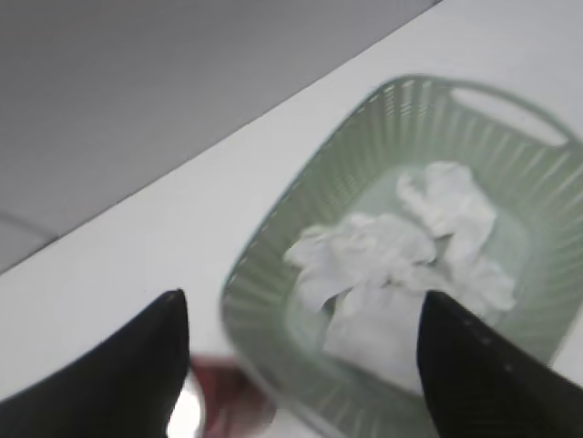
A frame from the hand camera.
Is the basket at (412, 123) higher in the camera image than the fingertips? Yes.
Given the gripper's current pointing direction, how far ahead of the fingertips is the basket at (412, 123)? 19.6 cm.
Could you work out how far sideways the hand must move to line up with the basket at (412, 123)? Right: 7.5 cm.
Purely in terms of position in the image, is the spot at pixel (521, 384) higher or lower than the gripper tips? Lower.
